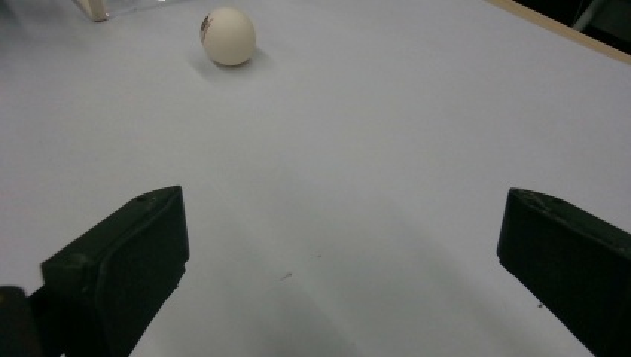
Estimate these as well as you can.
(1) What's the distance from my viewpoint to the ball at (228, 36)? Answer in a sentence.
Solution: The depth of the ball at (228, 36) is 22.4 centimeters.
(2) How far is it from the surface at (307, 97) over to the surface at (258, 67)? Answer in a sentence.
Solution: The distance separating the surface at (307, 97) and the surface at (258, 67) is roughly 5.0 centimeters.
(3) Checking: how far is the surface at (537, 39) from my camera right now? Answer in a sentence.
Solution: The distance from the camera to the surface at (537, 39) is 32.8 centimeters.
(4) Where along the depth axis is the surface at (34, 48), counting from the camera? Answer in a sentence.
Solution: The surface at (34, 48) sits 23.9 centimeters from the camera.
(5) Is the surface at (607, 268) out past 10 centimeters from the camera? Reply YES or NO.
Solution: NO
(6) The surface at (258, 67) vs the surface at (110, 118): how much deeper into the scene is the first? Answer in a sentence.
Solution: The range offset of the surface at (258, 67) beyond the surface at (110, 118) is 4.7 centimeters.
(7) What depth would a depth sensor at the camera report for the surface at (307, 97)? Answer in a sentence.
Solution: In camera coordinates, the surface at (307, 97) has a depth of 23.6 centimeters.
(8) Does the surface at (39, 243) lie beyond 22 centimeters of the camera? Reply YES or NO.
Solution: NO
